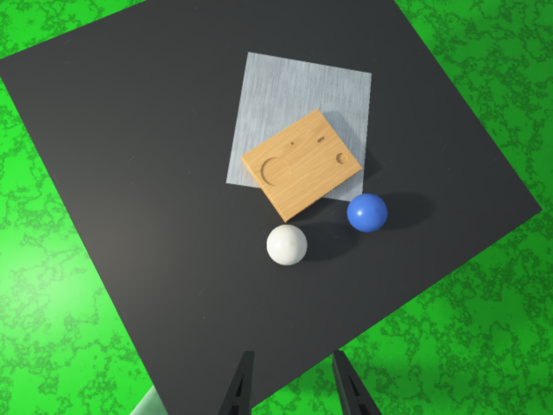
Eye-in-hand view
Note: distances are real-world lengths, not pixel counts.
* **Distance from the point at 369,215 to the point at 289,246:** 14.1 centimetres
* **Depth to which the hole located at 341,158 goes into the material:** 0.5 centimetres
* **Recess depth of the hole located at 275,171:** 0.3 centimetres
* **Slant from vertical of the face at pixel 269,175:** 90°
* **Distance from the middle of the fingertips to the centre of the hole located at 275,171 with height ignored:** 19.9 centimetres
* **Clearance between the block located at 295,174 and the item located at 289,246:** 0.9 centimetres
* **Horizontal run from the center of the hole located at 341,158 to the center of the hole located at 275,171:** 12.3 centimetres
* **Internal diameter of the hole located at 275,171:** 5.2 centimetres
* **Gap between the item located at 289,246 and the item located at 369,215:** 8.4 centimetres
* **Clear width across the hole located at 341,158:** 2.1 centimetres
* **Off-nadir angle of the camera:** 11°
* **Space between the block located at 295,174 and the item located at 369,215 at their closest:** 3.5 centimetres
